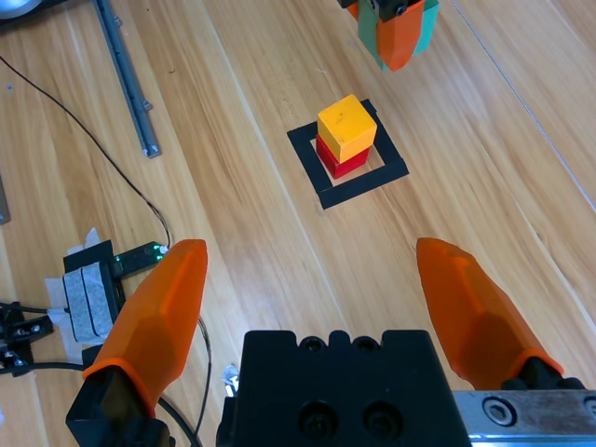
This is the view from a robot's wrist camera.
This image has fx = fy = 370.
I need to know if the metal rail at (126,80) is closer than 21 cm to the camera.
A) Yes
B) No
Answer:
B)
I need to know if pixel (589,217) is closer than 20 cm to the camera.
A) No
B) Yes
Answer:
A)
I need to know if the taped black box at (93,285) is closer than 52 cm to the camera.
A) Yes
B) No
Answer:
A)
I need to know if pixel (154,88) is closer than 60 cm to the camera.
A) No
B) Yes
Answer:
B)
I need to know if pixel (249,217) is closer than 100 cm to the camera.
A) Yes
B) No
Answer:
A)
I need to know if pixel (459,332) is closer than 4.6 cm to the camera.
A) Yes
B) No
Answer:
B)
